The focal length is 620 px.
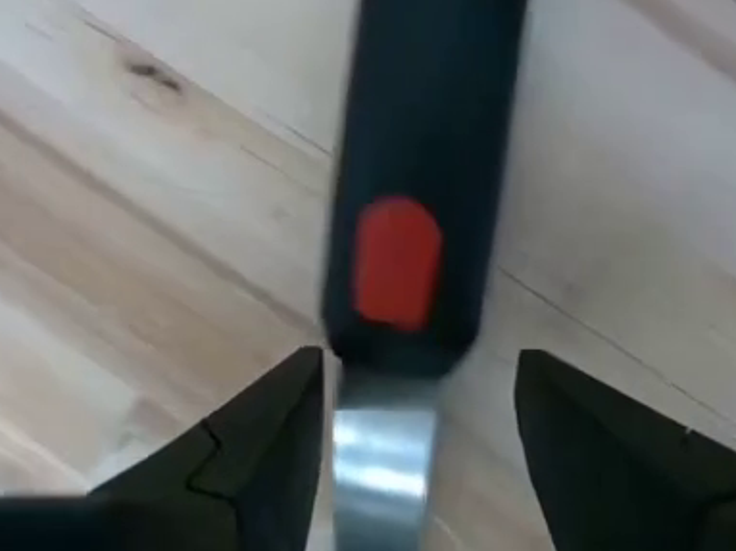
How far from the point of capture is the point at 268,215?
0.391 ft

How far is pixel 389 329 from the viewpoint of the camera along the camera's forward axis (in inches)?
3.67

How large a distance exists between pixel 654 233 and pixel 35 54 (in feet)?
0.39

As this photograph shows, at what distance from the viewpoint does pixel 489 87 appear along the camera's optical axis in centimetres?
8.8

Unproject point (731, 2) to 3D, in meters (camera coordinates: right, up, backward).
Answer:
(0.058, 0.044, -0.099)

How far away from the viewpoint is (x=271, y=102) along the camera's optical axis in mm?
114

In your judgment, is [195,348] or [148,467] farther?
[195,348]

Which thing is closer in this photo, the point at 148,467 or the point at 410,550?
the point at 148,467

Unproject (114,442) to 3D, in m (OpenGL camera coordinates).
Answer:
(-0.056, -0.037, -0.137)

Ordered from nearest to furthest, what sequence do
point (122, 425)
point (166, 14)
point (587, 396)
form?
point (587, 396)
point (166, 14)
point (122, 425)

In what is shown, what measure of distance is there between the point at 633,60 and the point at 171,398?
110 millimetres

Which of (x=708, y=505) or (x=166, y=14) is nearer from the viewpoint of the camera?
(x=708, y=505)

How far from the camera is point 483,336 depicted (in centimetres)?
11.9

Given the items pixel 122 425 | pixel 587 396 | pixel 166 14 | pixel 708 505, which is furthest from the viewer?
pixel 122 425

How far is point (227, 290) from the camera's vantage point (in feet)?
0.41

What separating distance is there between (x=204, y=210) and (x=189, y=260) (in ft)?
0.04

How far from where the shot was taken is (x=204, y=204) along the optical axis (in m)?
0.12

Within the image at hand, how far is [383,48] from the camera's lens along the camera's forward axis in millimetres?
88

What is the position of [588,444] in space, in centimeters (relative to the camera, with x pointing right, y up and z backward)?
(2.7, -2.1, -7.7)

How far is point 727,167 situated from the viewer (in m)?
0.10

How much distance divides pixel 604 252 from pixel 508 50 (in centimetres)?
4.3

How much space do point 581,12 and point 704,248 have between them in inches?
1.80

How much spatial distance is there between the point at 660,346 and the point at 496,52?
0.06m
